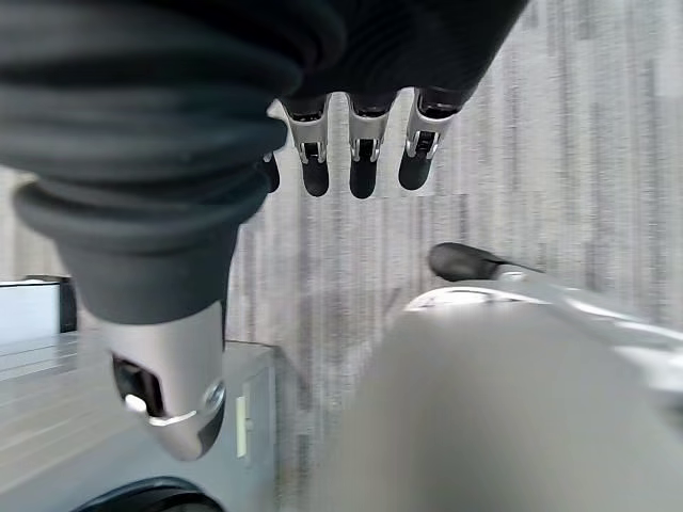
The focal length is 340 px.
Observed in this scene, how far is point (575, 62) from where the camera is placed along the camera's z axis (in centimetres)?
52.5

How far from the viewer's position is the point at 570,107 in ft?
1.738

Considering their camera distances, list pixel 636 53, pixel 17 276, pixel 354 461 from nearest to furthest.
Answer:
1. pixel 354 461
2. pixel 636 53
3. pixel 17 276

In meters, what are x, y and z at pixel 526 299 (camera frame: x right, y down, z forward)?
(0.130, 0.018, 0.218)

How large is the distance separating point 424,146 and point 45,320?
2.692ft

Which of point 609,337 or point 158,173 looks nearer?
point 158,173

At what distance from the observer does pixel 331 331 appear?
0.634 m

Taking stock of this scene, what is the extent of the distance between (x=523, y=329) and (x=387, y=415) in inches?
3.66

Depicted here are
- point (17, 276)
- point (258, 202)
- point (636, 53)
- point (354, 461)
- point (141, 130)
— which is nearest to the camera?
point (141, 130)

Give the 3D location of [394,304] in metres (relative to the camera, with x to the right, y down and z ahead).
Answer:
(0.124, 0.058, 0.601)

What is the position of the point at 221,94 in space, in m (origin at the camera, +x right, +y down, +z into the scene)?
(-0.015, -0.025, 0.048)

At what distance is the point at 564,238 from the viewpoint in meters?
0.536

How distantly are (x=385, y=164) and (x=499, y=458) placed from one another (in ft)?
1.841

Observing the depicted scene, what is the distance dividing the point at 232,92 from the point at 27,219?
36 millimetres

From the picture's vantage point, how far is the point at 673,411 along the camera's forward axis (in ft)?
0.341

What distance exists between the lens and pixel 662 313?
1.660 ft

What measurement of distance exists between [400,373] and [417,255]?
0.468 m

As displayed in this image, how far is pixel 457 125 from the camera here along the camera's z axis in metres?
0.573

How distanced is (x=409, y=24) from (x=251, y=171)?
0.136 ft

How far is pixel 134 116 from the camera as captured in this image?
4.3cm

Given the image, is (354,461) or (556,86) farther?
(556,86)

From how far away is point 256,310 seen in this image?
677mm

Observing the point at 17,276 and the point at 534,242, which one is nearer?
the point at 534,242
